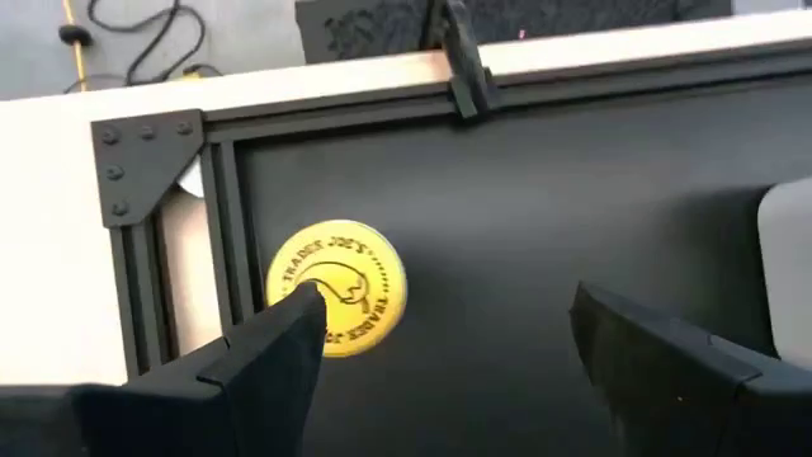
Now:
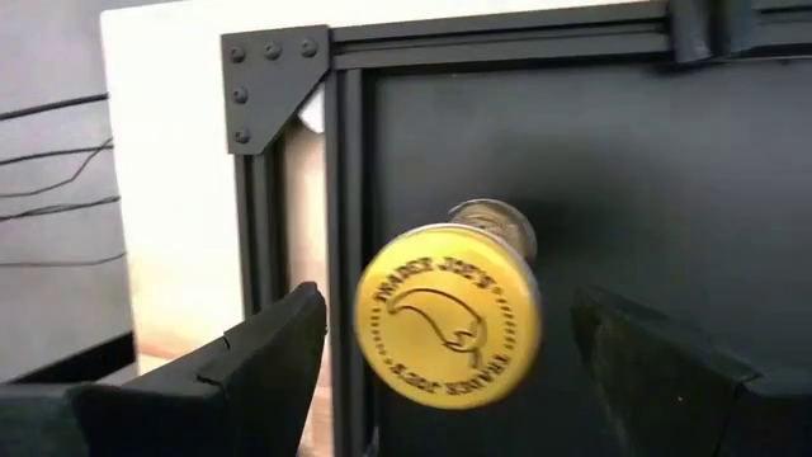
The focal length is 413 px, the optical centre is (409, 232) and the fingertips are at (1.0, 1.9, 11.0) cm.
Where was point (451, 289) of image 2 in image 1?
[338, 258]
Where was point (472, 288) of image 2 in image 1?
[353, 254]
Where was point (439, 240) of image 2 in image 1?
[324, 227]
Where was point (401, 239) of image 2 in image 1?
[295, 234]
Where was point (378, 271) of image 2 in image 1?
[283, 258]
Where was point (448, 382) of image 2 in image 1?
[349, 330]
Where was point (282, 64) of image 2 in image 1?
[157, 142]
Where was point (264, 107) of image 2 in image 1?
[141, 181]
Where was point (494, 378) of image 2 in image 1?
[380, 317]
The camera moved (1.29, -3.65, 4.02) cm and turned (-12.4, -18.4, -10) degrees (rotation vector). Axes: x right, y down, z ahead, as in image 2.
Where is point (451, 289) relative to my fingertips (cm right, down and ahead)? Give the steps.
Match in image 1: (338, 258)
Lens distortion: small
Without the rotation = (338, 258) rotated by (12.4, 18.4, 10) degrees = (476, 167)
Shift in y = 167 - 289 = -122 px
Pixels from centre = 167 - 232 = -65 px
Depth = (focal length * move down - pixels from centre * move ahead) / shift = (413 * (-3.65) - (-65) * 4.02) / (-122) = (-1507.45 - (-261.3)) / (-122) = -1246.15 / (-122) = 10.2 cm
Right of the camera = (x - centre x) * depth / focal length = (451 - 409) * 10.2 / 413 = 1.0 cm
Down from the camera = (y - centre y) * depth / focal length = (289 - 232) * 10.2 / 413 = 1.4 cm
Offset = (right, down, depth) - fingertips = (1.0, 1.4, 10.2) - (1.0, 1.9, 11.0) = (0.0, -0.5, -0.8) cm
Between the fingers? yes
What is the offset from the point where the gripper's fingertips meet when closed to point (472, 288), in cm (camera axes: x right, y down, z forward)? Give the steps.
Match in image 1: (353, 254)
Lens distortion: small
Without the rotation = (353, 254) rotated by (12.4, 18.4, 10) degrees = (492, 165)
Shift in y = 165 - 288 = -123 px
Pixels from centre = 165 - 232 = -67 px
Depth = (focal length * move down - pixels from centre * move ahead) / shift = (413 * (-3.65) - (-67) * 4.02) / (-123) = (-1507.45 - (-269.34)) / (-123) = -1238.11 / (-123) = 10.1 cm
Right of the camera = (x - centre x) * depth / focal length = (472 - 409) * 10.1 / 413 = 1.5 cm
Down from the camera = (y - centre y) * depth / focal length = (288 - 232) * 10.1 / 413 = 1.4 cm
Offset = (right, down, depth) - fingertips = (1.5, 1.4, 10.1) - (1.0, 1.9, 11.0) = (0.5, -0.5, -0.9) cm
Between the fingers? yes
